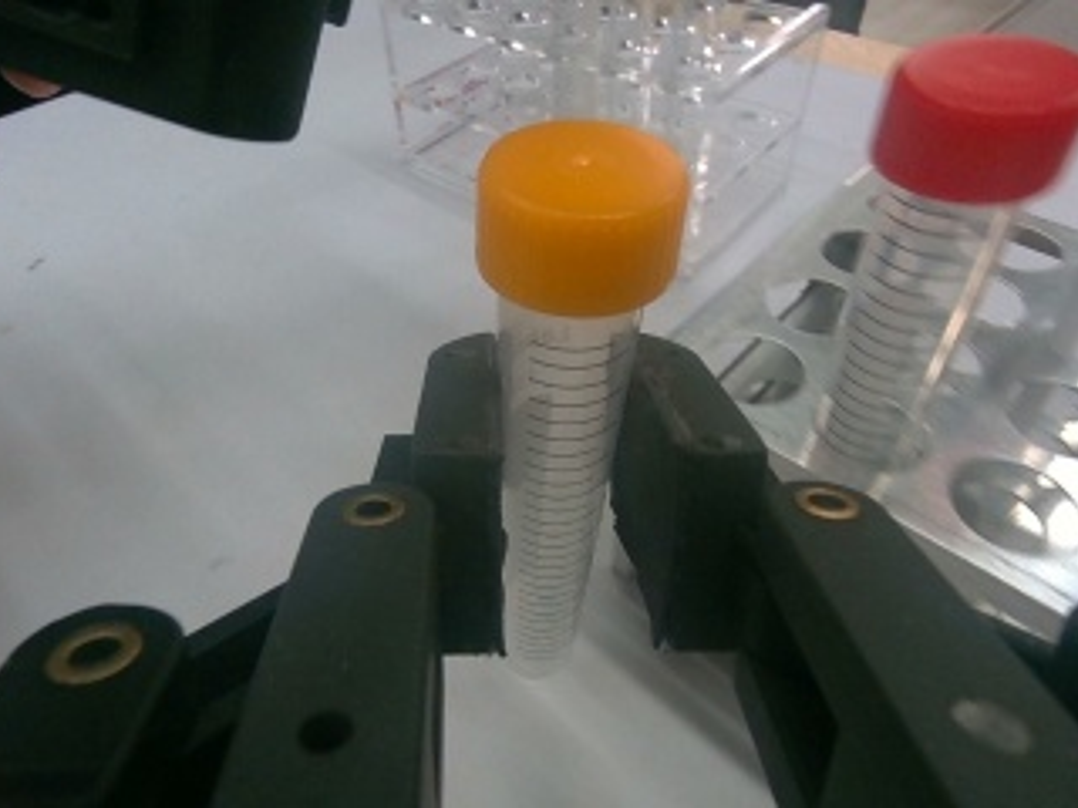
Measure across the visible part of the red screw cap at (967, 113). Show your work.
Physical size ≈ 2.0 cm
Opposite edges: (891, 91), (1072, 144)
Size in pixels = √((1072 - 891)² + (144 - 91)²) = 189 px
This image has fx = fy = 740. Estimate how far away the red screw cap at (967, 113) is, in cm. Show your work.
Depth = focal length × physical size / size in pixels = 740 × 2.0 / 189 = 7.8 cm
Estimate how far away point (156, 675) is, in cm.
5.5
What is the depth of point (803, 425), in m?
0.130
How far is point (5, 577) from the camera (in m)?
0.199
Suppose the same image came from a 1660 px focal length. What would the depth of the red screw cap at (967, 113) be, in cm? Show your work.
Depth = focal length × physical size / size in pixels = 1660 × 2.0 / 189 = 17.6 cm
